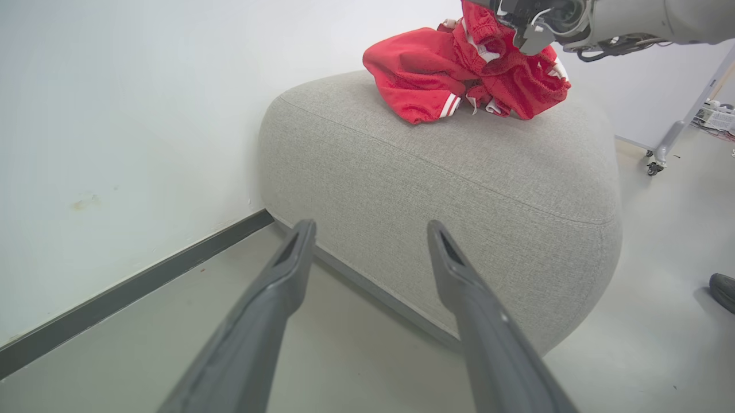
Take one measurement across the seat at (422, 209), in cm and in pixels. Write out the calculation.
Physical size ~ 54.1 cm
Edge pixels: (261, 196), (621, 227)
Size in the image = sqrt((621 - 261)**2 + (227 - 196)**2) = 361 px
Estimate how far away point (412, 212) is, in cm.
35.8
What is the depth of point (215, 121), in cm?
46.7
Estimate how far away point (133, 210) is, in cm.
42.9
